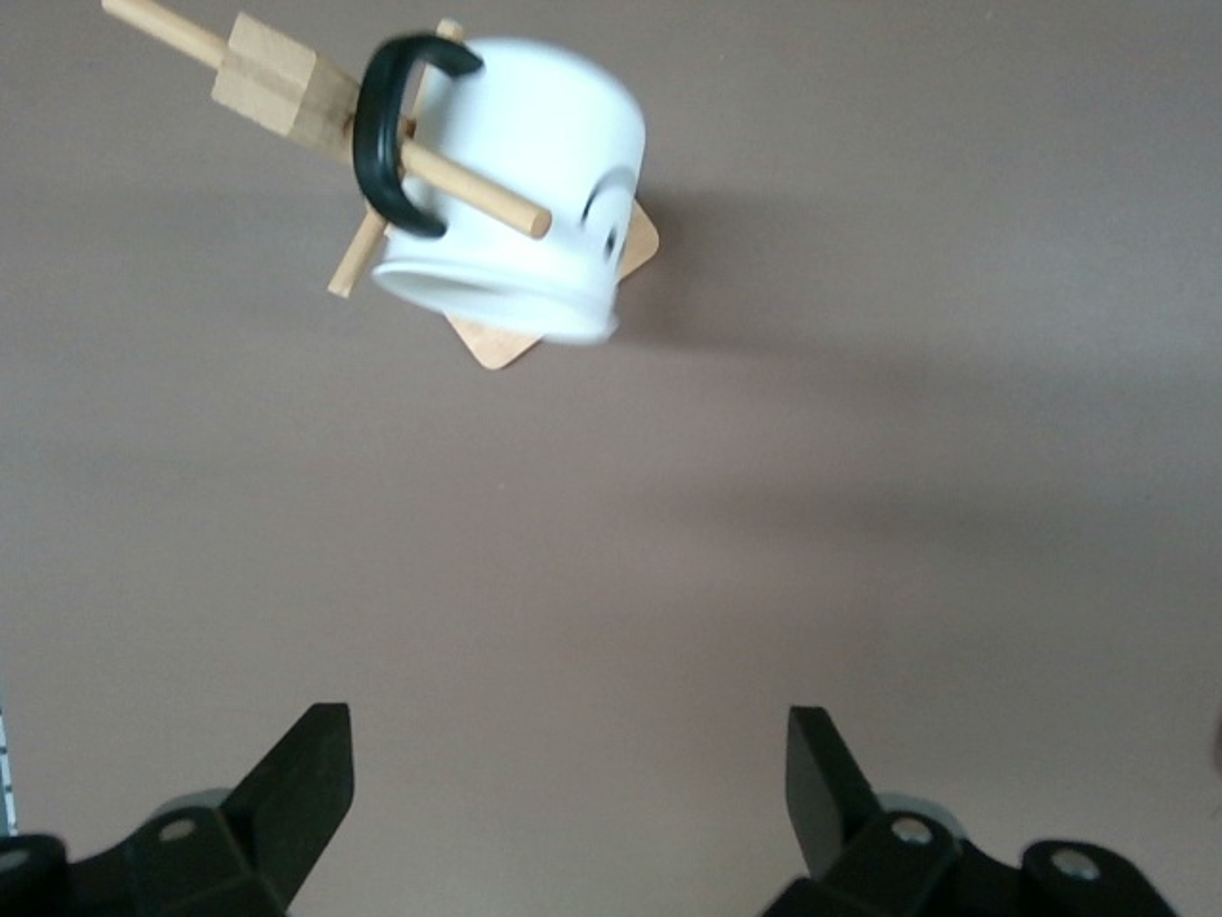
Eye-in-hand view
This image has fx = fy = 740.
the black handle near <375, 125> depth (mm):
229
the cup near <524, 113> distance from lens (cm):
24.8
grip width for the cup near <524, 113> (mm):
102
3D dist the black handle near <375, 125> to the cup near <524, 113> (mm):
50
